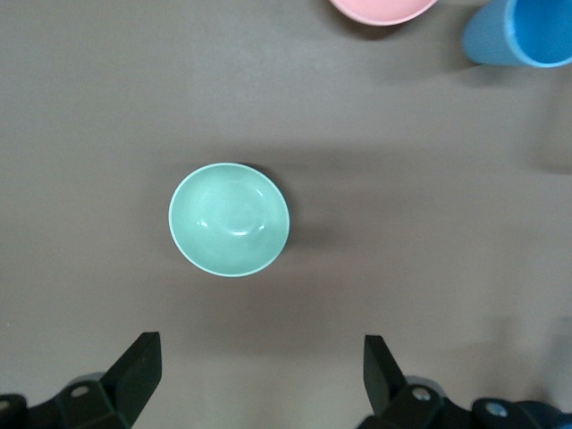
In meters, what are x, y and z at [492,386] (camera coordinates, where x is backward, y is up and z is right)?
(-0.524, -0.261, 0.313)

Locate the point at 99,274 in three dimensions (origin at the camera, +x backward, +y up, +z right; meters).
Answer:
(-0.465, -0.080, -0.255)

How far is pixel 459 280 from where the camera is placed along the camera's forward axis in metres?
0.466

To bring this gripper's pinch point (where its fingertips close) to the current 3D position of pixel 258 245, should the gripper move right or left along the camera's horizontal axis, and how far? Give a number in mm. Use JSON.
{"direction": "left", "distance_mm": 25}

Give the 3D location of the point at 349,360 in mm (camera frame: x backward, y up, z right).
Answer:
(-508, -213, 90)

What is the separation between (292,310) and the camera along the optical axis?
48.2cm

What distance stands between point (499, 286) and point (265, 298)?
0.320 m

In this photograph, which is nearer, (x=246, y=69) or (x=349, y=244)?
(x=246, y=69)

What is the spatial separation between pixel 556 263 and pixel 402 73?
32.9cm

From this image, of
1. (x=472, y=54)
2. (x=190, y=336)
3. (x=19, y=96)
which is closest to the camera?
(x=472, y=54)

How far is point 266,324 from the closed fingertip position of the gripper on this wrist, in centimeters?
33.9

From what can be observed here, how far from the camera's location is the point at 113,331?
493 mm

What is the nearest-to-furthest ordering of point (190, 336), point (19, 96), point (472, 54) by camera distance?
point (472, 54) < point (19, 96) < point (190, 336)

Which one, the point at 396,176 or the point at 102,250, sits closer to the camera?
the point at 396,176

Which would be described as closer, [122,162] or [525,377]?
[122,162]

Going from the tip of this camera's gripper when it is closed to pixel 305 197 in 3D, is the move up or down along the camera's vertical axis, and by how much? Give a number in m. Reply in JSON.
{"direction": "up", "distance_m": 0.083}

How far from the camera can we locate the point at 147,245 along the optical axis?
0.452 m

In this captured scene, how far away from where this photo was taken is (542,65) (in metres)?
0.288

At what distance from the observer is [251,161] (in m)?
0.419

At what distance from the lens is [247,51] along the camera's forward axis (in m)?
0.378

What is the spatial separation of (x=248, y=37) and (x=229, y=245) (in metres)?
0.239

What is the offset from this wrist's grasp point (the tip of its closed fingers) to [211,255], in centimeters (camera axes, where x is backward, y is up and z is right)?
(-25.5, 1.2, -8.2)

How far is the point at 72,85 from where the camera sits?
0.389 metres

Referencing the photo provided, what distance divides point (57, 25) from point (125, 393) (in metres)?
0.416

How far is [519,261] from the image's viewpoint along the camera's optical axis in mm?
457

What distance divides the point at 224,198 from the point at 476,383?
469 millimetres

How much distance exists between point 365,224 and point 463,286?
16.6 centimetres
